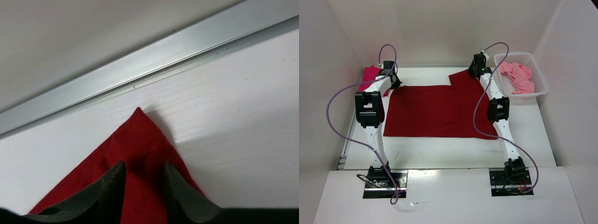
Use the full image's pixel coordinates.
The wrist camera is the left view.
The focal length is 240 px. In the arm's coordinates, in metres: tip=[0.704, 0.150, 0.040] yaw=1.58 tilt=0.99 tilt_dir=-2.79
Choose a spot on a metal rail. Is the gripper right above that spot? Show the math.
Metal rail: pixel (167, 58)
Where the gripper would land: (145, 166)
Gap right in the image ≈ 0.010 m
Gap up in the image ≈ 0.070 m
Image right, in the arm's axes = (cos(yaw), sin(yaw)) = (cos(1.58), sin(1.58)) = (-0.009, 1.000)
Image up, in the arm's axes = (-sin(yaw), cos(yaw)) = (-1.000, -0.009)
Move = gap right × image right + gap up × image up = 0.010 × (-0.009, 1.000) + 0.070 × (-1.000, -0.009) = (-0.070, 0.009) m
Goal = tip + move = (0.704, 0.150) + (-0.070, 0.009) = (0.634, 0.159) m
Length of the move = √((-0.070)² + 0.009²) = 0.071 m
Lined up (within 0.02 m)? 0.071 ≥ 0.02, so no
